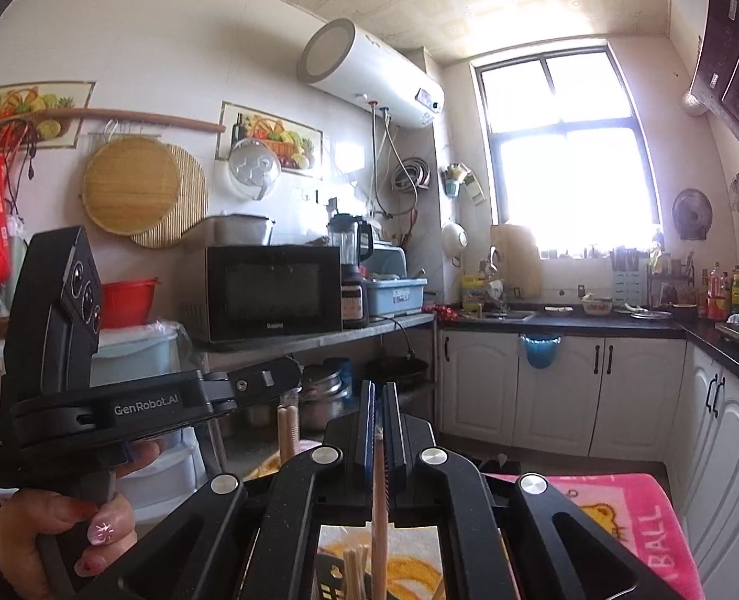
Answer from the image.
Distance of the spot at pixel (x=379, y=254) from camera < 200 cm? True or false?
true

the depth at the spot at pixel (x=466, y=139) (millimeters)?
about 1995 mm

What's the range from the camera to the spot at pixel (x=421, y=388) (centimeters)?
about 149.3 cm

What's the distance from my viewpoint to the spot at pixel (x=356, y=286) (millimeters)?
about 1190 mm

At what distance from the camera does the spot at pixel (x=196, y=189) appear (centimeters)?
about 102.0 cm

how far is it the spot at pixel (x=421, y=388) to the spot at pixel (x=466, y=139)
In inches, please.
about 66.7 in

